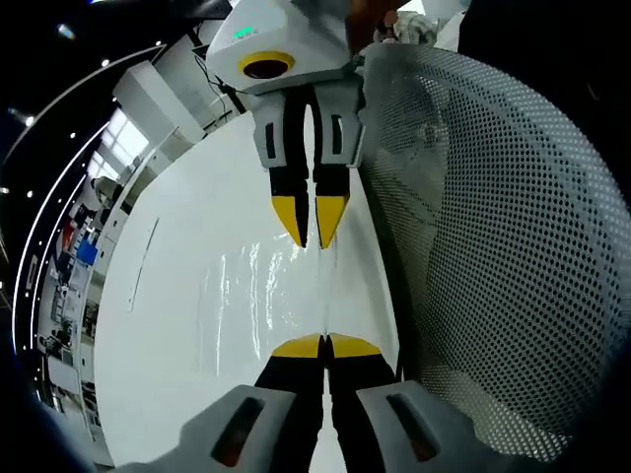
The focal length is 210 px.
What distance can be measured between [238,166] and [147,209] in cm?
57.7

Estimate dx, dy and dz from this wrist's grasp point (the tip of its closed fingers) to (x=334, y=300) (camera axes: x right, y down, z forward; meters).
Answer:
(0.015, 0.010, 0.071)

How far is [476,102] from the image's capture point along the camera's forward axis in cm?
9.4

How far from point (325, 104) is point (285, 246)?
0.172 m

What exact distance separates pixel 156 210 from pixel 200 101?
4669mm

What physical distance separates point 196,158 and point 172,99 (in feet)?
13.309

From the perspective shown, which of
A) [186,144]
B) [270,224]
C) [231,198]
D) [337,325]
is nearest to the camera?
[337,325]

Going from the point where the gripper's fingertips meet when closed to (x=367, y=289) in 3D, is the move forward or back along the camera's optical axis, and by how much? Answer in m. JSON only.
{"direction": "forward", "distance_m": 0.064}

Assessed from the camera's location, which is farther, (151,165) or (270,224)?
(151,165)

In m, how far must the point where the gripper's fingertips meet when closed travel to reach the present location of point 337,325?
0.066

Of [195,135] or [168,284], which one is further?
[195,135]

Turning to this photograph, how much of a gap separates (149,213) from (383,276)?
2.704ft

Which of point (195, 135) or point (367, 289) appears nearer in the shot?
point (367, 289)

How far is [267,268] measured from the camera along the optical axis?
0.802ft

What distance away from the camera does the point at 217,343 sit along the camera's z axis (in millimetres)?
214

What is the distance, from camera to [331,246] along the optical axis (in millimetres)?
227

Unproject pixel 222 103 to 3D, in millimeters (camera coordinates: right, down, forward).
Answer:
(-2146, -2895, 3470)

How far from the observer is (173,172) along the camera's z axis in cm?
69.6

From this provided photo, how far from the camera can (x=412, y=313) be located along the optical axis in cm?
16.8

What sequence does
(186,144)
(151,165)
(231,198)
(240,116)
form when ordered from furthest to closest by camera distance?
(186,144) → (151,165) → (240,116) → (231,198)

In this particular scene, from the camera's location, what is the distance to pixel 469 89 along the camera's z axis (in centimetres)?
9.5

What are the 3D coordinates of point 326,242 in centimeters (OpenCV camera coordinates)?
(0.4, 0.4, 17.1)

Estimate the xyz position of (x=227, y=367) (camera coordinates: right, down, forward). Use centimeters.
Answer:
(-11.0, 15.2, 19.3)

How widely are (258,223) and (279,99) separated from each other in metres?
0.196

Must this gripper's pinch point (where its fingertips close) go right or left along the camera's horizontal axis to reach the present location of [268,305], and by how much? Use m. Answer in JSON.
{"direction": "left", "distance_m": 0.056}

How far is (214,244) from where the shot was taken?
0.310 meters

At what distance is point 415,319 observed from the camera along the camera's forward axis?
0.536 ft
